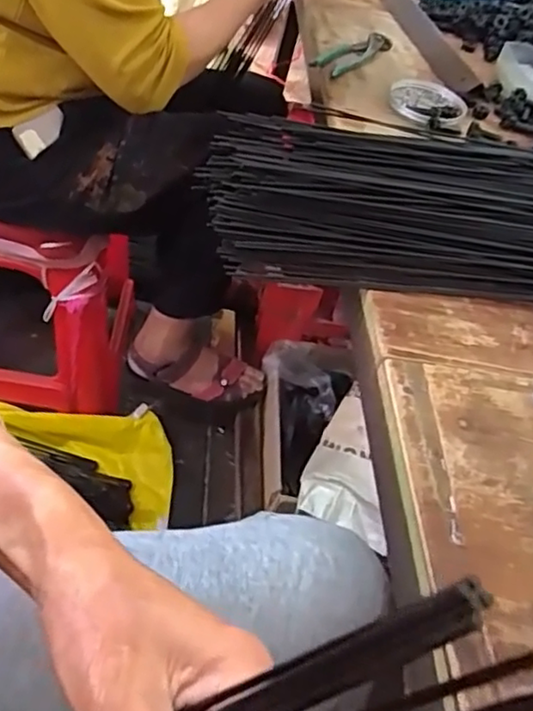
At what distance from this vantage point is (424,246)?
0.539 metres

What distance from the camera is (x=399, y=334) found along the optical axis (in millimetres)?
495

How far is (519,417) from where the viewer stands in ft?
1.554

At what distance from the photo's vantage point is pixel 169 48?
2.124 feet

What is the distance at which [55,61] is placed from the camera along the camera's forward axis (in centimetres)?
68.2

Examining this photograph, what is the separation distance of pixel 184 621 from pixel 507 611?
22.1cm

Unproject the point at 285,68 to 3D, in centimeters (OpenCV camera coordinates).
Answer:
(3.3, -55.0, 116.1)

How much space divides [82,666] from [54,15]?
615 mm

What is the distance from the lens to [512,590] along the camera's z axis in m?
0.390

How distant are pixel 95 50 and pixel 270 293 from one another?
449 mm

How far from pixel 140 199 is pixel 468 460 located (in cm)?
53.8

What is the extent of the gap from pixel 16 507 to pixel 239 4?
0.652m

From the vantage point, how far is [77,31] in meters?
0.613

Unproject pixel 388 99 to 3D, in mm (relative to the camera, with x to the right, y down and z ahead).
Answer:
(140, -305, 737)

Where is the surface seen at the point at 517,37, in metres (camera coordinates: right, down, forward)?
(0.347, -0.448, 0.878)

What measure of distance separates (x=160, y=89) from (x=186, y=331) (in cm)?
44.8

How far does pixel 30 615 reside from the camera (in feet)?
1.321

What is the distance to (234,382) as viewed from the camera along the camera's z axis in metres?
1.089
